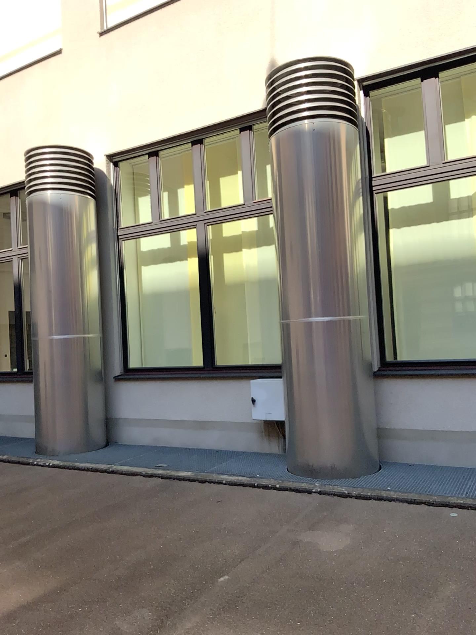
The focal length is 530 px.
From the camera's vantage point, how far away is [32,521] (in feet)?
12.7

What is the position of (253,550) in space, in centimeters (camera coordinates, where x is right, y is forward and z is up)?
(8, 312, -138)

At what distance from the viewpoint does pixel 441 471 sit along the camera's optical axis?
437 cm

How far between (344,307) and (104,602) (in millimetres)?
2851

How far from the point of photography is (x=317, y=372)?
14.3 ft

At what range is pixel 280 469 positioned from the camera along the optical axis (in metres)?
4.64

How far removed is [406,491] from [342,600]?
1539 mm

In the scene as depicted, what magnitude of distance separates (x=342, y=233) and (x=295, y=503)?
221 cm

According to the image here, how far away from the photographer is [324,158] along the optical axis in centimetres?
446

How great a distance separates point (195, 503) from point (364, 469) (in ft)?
4.93

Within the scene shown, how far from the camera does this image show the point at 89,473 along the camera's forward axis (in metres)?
4.98

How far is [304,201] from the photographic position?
4414 millimetres

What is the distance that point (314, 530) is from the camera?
335cm

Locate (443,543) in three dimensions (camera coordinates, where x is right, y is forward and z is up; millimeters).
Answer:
(1181, 3055, -1312)

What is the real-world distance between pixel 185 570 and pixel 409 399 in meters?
2.76

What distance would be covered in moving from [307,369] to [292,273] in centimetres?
81

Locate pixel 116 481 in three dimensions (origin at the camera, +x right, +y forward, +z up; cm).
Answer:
(-109, 472, -147)

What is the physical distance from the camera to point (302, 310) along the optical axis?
4.39m
